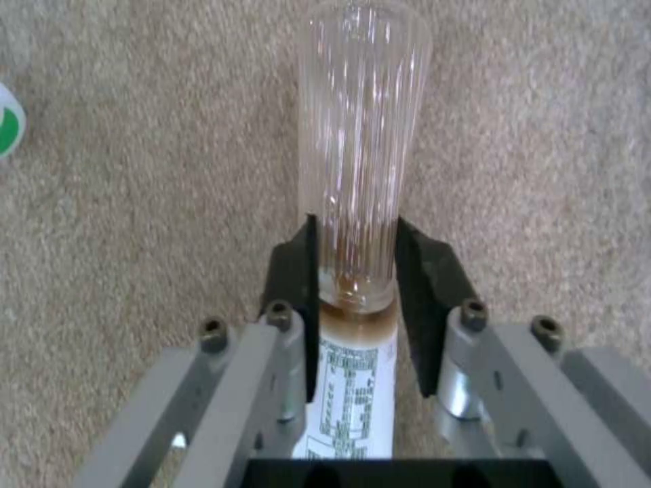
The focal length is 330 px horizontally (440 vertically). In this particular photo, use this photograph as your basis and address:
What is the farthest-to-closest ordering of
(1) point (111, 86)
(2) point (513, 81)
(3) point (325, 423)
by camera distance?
(1) point (111, 86) > (2) point (513, 81) > (3) point (325, 423)

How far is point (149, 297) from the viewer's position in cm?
17.2

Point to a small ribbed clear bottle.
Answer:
(363, 135)

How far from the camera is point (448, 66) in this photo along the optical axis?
14.3cm

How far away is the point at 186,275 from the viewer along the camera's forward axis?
0.551 feet

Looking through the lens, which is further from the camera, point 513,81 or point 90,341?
point 90,341

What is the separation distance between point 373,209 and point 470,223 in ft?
0.188

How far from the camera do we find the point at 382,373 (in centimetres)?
11.9

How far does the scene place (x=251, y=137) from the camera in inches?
6.14

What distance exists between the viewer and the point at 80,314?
0.584ft

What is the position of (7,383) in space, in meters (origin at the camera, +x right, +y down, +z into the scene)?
(-0.183, 0.058, 0.188)

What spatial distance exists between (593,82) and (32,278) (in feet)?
0.926

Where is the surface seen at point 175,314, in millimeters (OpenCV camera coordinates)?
(-78, 26, 171)

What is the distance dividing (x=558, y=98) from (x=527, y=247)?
4.9cm

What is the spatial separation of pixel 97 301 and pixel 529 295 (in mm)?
217

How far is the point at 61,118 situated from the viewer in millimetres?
166

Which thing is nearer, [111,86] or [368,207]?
[368,207]

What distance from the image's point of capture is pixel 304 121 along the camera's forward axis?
122 millimetres
